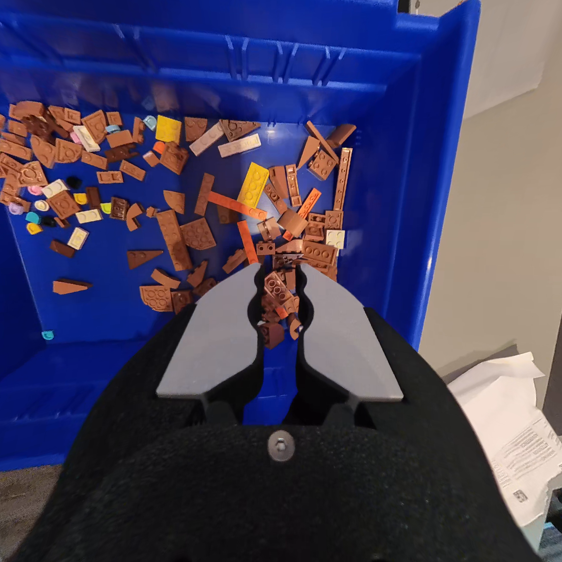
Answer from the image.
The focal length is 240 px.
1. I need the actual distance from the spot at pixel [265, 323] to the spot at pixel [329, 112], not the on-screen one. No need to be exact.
0.17 m
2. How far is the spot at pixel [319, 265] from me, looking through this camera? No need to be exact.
0.21 m
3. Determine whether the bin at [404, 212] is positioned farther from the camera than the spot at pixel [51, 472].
no
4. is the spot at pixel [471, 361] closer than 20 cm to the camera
no
